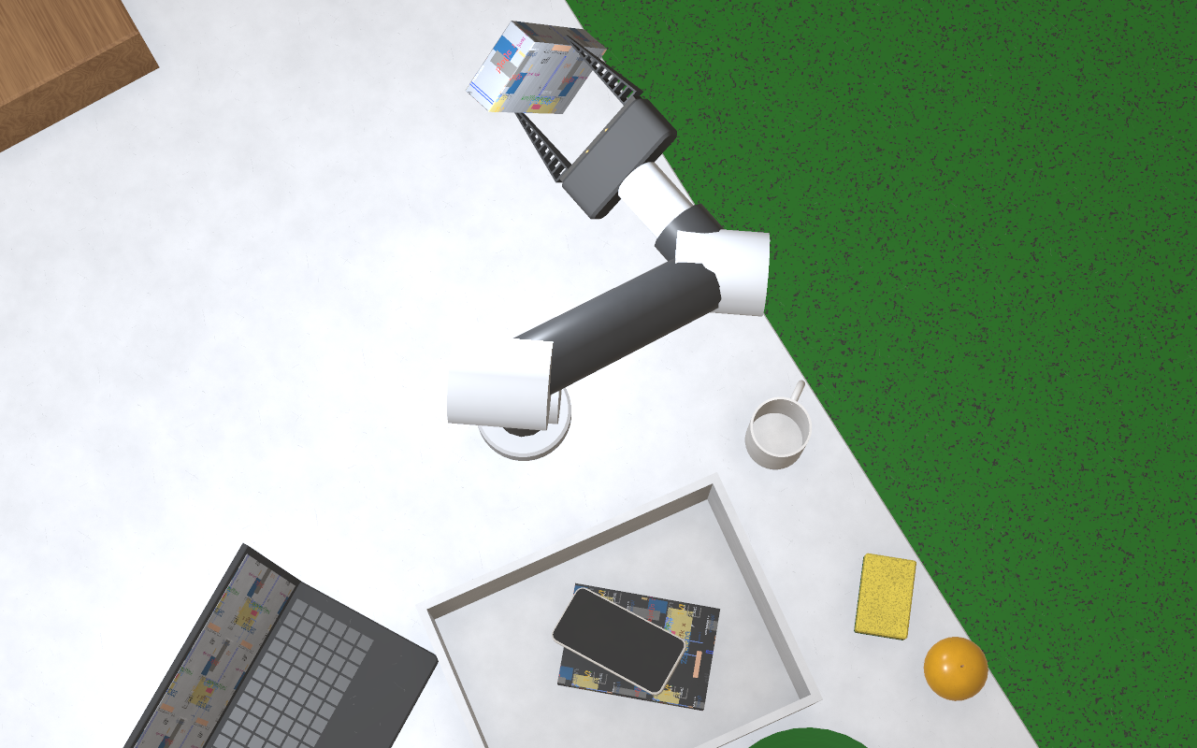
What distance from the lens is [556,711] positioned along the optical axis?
92.11 inches

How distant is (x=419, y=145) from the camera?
8.254ft

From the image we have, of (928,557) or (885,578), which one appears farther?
(928,557)

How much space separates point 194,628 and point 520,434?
0.473 meters

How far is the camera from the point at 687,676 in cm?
232.1

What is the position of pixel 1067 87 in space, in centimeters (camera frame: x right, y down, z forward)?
(86.8, -53.1, 347.2)

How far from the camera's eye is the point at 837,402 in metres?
3.332

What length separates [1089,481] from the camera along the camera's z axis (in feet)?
10.827

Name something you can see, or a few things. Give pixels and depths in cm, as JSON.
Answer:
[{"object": "sponge", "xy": [885, 596], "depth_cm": 235.3}, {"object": "box", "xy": [533, 69], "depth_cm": 209.7}]

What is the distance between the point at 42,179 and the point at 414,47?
1.731 feet

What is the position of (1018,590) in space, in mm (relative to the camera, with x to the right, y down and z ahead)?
(730, 376, 3255)

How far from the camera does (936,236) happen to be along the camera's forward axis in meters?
3.405

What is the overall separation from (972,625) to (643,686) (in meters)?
1.136

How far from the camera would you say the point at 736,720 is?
2.338 m

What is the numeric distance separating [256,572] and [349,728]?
240 millimetres

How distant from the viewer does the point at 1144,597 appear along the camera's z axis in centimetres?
325.3

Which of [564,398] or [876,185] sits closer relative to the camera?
[564,398]

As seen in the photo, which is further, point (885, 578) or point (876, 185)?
point (876, 185)
